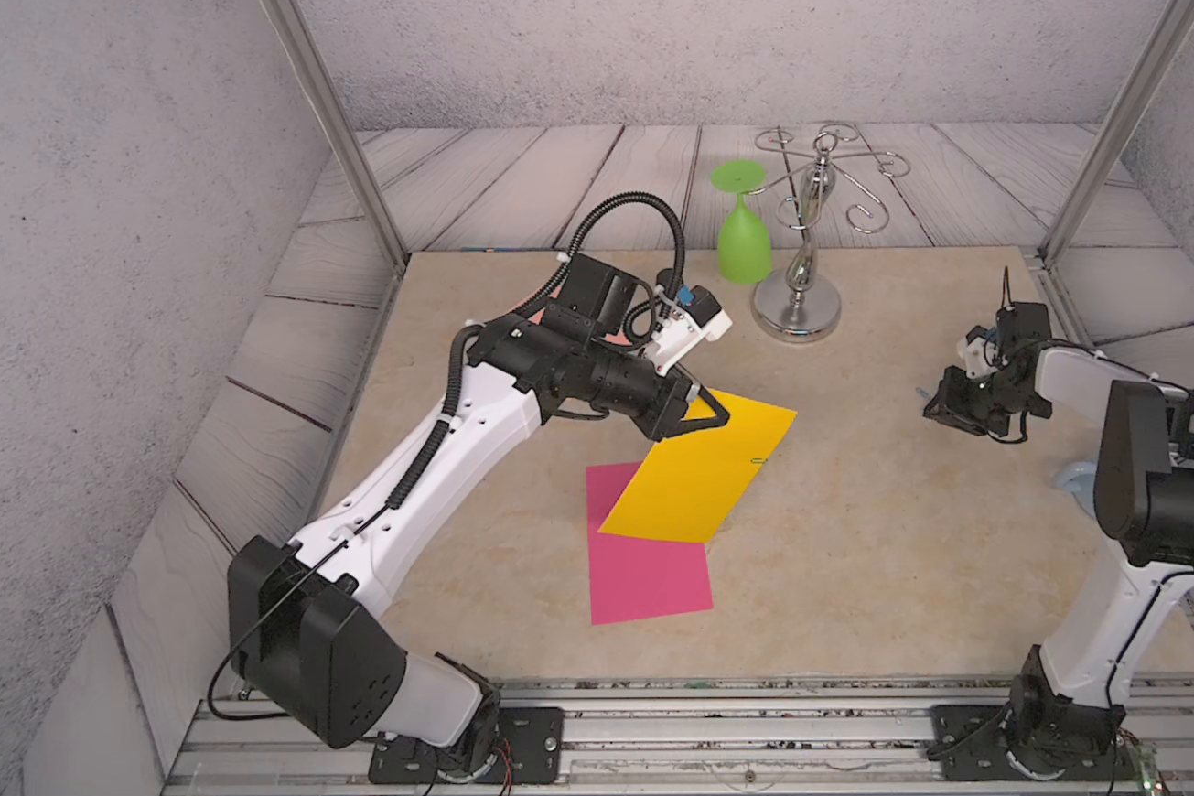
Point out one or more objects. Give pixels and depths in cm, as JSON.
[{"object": "green plastic wine glass", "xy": [744, 257], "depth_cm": 101.6}, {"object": "silver metal hanger stand", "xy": [835, 152], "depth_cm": 92.5}]
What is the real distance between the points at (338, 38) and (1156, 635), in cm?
115.8
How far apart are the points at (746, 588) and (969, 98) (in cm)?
77.7
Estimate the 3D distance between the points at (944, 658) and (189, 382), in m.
0.91
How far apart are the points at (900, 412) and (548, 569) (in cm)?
54.2
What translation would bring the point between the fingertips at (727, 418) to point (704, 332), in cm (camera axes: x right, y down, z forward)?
-2.5, -9.1, -5.1
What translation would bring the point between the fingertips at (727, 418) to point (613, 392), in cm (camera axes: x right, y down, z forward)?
-10.9, -3.9, -8.6
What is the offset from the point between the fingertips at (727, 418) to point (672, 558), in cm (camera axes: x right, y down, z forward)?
-6.1, 20.8, 17.1
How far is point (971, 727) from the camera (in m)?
0.75
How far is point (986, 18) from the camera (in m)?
0.95
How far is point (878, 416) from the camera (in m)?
1.02
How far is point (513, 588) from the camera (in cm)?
86.3
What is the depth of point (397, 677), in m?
0.47
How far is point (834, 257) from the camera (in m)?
1.25
